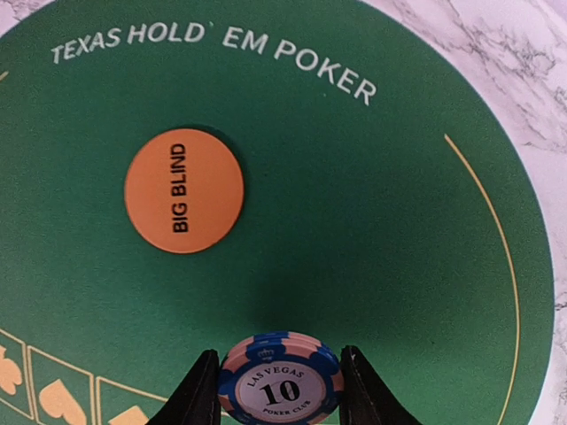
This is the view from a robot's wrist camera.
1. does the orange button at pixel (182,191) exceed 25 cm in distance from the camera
Nope.
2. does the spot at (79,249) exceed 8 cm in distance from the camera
Yep.
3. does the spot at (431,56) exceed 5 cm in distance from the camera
Yep.
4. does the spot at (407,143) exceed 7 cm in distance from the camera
Yep.
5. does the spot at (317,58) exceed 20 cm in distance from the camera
Nope.
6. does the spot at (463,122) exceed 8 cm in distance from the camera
Yep.
